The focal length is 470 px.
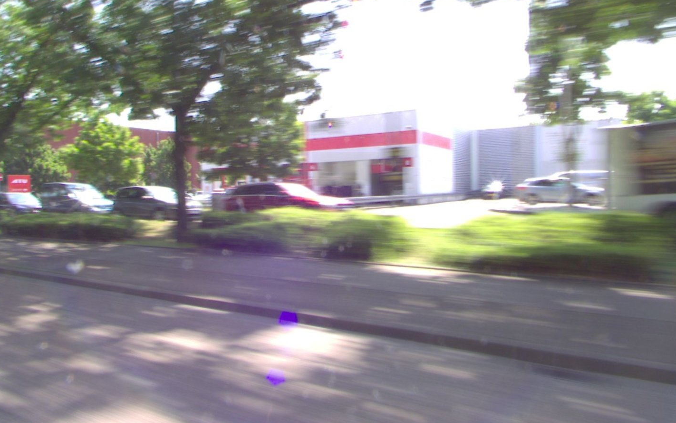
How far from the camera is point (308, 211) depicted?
13012 millimetres

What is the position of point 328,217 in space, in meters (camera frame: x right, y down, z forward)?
(-0.26, 0.14, 12.13)

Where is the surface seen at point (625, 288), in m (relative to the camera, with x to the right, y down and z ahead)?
(3.85, 0.99, 6.57)

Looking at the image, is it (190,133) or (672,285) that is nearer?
(672,285)

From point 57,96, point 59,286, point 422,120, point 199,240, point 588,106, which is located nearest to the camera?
point 59,286

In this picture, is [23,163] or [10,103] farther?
[23,163]

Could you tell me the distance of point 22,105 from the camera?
55.5 ft

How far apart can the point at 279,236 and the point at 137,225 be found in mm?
6320

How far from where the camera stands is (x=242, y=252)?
9993 millimetres

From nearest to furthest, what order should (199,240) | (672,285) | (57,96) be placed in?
(672,285) < (199,240) < (57,96)

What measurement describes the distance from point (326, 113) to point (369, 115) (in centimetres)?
2838

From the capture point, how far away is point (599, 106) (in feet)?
67.2

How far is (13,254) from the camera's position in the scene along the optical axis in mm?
10782

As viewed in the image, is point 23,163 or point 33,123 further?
point 23,163

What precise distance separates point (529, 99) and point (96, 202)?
20.2 meters

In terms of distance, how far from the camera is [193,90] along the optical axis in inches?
464

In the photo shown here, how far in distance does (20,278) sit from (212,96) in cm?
626

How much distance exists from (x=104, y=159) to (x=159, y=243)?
25.9 m

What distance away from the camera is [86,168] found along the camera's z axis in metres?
33.4

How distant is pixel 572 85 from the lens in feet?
67.9

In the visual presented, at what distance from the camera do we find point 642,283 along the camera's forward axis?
22.4 feet

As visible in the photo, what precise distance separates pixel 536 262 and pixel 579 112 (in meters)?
17.7

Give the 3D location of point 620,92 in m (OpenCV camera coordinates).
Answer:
(11.27, -4.59, 19.31)
